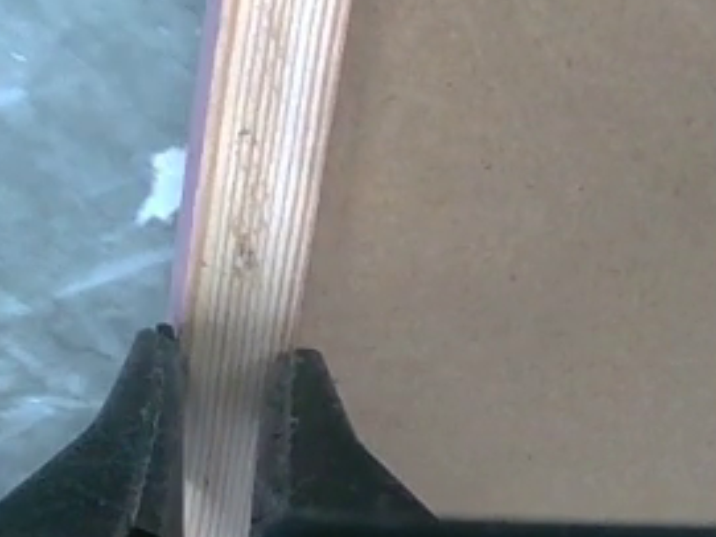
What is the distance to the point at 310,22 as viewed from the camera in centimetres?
13.6

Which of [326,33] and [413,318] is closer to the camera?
[326,33]

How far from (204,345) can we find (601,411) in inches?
4.08

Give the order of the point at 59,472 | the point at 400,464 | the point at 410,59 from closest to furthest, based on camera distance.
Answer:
the point at 59,472 < the point at 410,59 < the point at 400,464

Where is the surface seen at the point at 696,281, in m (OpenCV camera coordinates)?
(0.061, 0.002, 0.213)

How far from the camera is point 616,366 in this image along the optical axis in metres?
0.218

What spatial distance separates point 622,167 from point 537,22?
31 millimetres

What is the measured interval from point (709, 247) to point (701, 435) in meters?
0.038

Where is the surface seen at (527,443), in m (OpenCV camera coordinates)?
(0.032, 0.033, 0.221)

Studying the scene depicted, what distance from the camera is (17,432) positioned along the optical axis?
21.5 cm

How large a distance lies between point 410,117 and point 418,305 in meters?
0.034

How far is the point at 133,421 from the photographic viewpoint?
0.360ft

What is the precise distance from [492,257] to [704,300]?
0.041 metres

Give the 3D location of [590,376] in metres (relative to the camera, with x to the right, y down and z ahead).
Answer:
(0.043, 0.020, 0.218)

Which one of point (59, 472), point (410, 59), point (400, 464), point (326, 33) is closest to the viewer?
point (59, 472)

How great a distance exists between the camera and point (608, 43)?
7.70 inches

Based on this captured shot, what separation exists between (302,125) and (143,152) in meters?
0.066

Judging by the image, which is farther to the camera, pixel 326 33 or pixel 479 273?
pixel 479 273

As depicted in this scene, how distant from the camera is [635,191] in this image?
8.10 inches

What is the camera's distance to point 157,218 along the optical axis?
0.203 meters

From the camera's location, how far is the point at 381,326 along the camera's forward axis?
207mm

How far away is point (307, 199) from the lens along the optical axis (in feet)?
0.468

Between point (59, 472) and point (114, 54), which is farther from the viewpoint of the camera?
point (114, 54)
